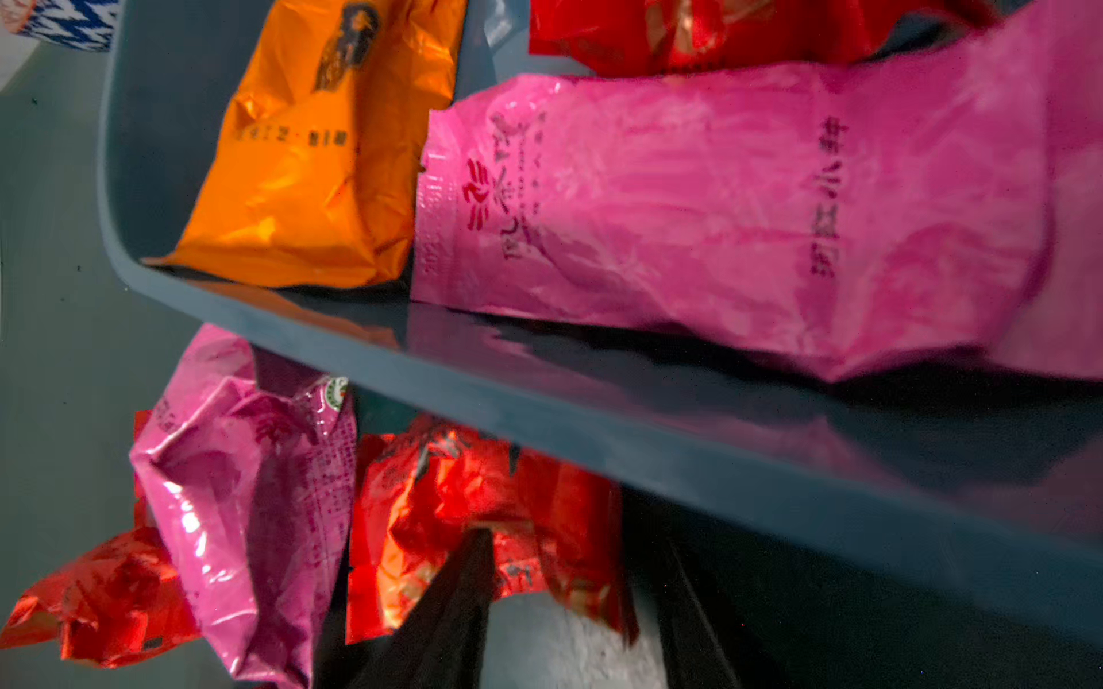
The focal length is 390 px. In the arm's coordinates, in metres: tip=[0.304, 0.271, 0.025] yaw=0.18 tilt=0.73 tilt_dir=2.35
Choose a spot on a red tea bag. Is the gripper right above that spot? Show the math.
Red tea bag: pixel (478, 506)
Spot straight below the gripper: (556, 560)
Offset right in the picture ~ -0.014 m
Offset up in the picture ~ 0.014 m
Picture right, in the arm's axes = (cos(yaw), sin(yaw)) = (cos(0.18), sin(0.18)) = (0.984, 0.179)
Picture up, in the arm's axes = (-sin(yaw), cos(yaw)) = (-0.179, 0.984)
Move = offset right * picture right + offset up * picture up = -0.014 * (0.984, 0.179) + 0.014 * (-0.179, 0.984) = (-0.016, 0.011) m
Goal = tip + move = (0.304, 0.271) + (-0.016, 0.011) = (0.288, 0.282) m
Length of the move = sqrt((-0.016)**2 + 0.011**2) = 0.019 m
Lined up (within 0.02 m)? 0.019 < 0.02, so yes
